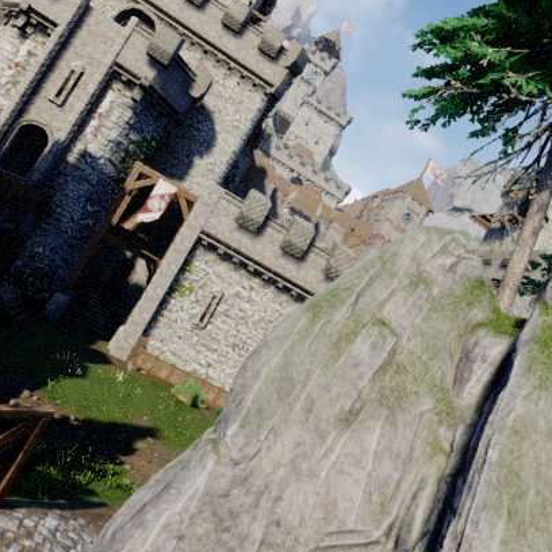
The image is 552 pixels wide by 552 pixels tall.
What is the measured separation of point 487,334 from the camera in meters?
4.62

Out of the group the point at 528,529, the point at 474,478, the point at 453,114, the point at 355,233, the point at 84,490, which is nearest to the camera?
the point at 528,529

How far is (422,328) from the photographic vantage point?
193 inches

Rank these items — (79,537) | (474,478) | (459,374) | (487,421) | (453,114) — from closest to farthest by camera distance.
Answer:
(474,478) < (487,421) < (459,374) < (453,114) < (79,537)

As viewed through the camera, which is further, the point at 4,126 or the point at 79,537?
the point at 4,126

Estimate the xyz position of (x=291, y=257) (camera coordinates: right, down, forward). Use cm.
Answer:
(90, -115, 2525)

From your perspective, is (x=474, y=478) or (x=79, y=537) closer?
(x=474, y=478)

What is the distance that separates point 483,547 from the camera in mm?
2488

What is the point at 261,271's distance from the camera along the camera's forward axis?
2496 cm

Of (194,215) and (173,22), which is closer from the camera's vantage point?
(194,215)

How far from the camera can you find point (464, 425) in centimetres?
398

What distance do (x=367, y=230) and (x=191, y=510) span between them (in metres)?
72.8

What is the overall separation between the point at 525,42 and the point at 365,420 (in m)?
7.16

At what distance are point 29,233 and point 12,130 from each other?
575 centimetres

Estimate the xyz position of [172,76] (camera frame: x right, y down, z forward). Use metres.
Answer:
(-6.28, -12.18, 25.65)

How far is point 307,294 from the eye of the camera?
25.8m

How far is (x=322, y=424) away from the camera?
3.87 metres

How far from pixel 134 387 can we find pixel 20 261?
1044 cm

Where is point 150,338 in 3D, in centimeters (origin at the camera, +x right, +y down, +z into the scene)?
(-696, 341, 2420)

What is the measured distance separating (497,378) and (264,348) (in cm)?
227

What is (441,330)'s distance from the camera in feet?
15.9

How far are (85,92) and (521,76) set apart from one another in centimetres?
2385

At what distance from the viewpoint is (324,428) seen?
3851 millimetres
